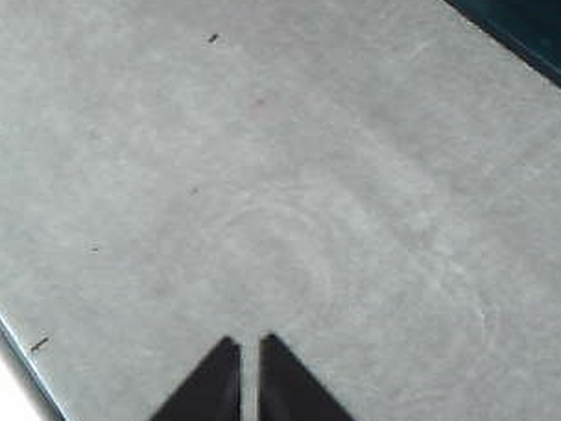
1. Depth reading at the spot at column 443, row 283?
~32.4cm
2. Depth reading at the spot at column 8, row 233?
~37.3cm
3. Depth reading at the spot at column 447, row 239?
~33.0cm
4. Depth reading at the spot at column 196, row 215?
~35.6cm
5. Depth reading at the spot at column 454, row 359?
~31.4cm
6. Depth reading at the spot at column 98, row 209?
~36.7cm
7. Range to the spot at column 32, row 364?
~34.8cm
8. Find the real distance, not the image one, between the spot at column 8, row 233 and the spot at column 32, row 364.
~6.2cm
